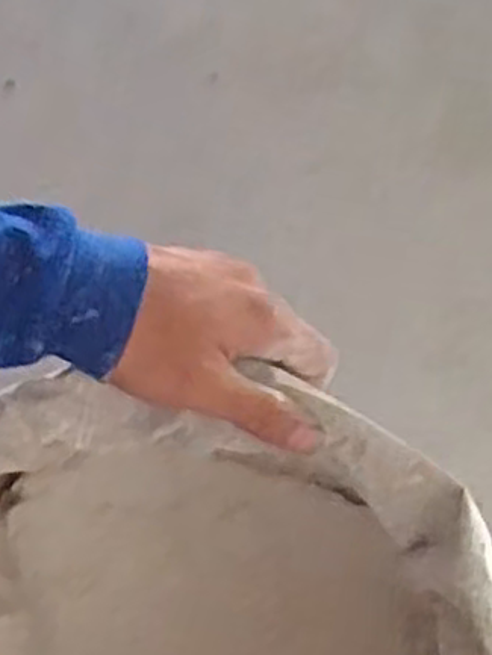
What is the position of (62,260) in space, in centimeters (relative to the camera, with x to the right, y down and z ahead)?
(-6.9, -2.5, 38.5)

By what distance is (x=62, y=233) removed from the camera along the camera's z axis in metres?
0.395

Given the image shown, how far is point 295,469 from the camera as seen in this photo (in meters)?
0.553

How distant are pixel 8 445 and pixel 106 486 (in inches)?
4.75

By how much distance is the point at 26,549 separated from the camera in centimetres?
51.4

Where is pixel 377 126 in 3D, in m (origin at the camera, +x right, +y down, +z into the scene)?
(0.122, -0.188, 0.997)

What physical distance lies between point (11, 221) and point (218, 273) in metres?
0.084

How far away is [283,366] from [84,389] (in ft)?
0.274

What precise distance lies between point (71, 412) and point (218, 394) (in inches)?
2.73

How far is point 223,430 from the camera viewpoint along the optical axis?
441 millimetres

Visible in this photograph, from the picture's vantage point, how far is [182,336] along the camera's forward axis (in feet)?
1.297

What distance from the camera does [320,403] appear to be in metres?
0.406

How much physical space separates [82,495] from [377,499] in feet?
0.575

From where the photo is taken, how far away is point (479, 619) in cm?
38.2

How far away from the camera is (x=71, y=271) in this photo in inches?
15.16

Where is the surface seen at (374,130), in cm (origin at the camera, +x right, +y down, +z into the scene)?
(12.0, -18.5, 100.5)

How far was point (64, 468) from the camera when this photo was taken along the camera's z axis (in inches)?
20.64

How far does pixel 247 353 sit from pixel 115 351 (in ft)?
0.192
